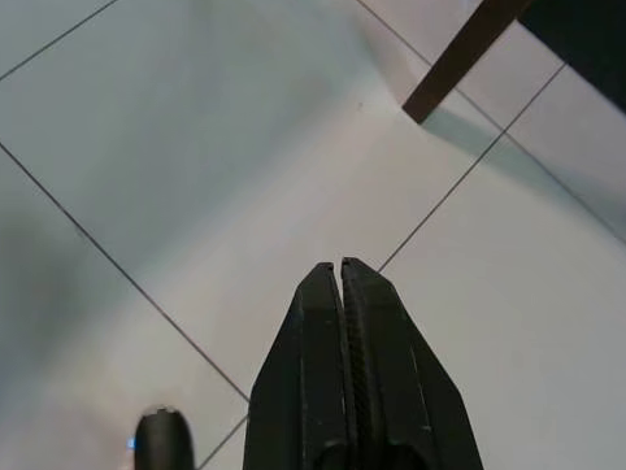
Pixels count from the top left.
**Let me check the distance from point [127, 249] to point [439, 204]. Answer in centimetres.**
Looks like 45.0 cm.

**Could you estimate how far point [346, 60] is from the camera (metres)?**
I'd estimate 0.816 m.

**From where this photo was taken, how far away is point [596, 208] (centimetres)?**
The depth is 84.9 cm.

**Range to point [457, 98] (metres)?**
Estimated at 0.840 m.

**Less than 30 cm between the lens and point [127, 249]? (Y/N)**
N.

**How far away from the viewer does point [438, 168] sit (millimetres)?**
801 mm.

